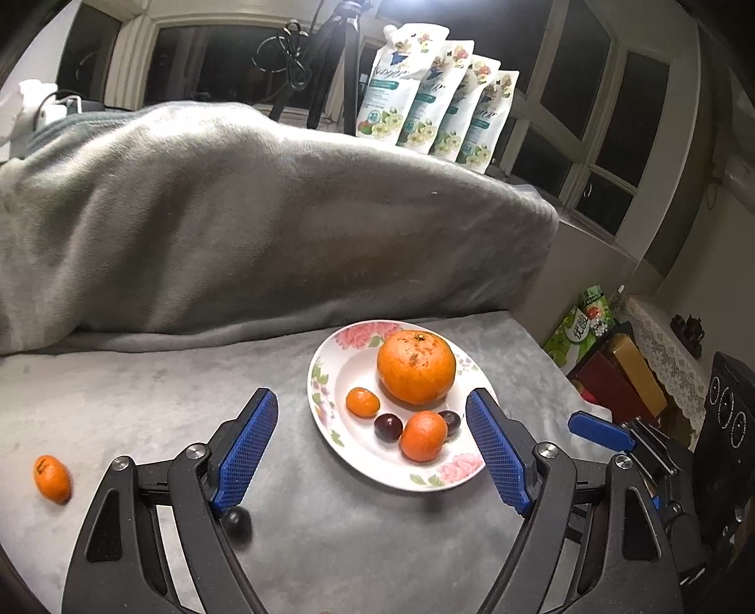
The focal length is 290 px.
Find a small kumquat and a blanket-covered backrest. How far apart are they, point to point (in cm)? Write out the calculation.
Small kumquat: pixel (362, 403), depth ≈ 23.0 cm
Blanket-covered backrest: pixel (236, 227), depth ≈ 20.1 cm
Gap in the image plane ≈ 17.0 cm
Depth gap = 23.0 - 20.1 = 2.9 cm
Distance = √(gap in the image plane² + depth gap²) = √(17.0² + 2.9²) = 17.2 cm
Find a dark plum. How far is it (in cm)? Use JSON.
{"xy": [237, 521], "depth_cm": 14.2}
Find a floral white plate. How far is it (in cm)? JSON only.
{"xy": [331, 425], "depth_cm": 20.0}
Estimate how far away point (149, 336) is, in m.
0.225
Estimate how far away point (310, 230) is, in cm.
23.1
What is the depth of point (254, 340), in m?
0.280
